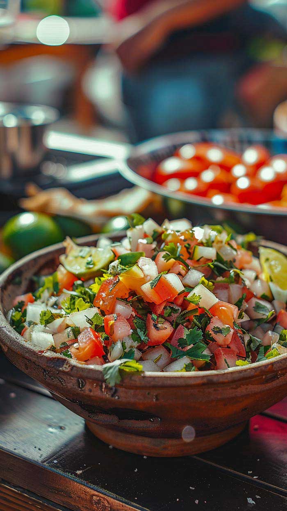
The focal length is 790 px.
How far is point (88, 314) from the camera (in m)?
0.56
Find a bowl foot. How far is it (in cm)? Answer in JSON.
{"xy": [162, 443], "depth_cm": 54.5}
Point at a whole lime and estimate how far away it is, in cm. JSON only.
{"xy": [30, 233], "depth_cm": 81.0}
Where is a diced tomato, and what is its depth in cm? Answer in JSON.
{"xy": [110, 293], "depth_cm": 55.3}
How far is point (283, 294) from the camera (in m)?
0.61
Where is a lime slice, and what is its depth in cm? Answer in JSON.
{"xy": [85, 260], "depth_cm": 61.7}
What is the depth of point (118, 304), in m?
0.55
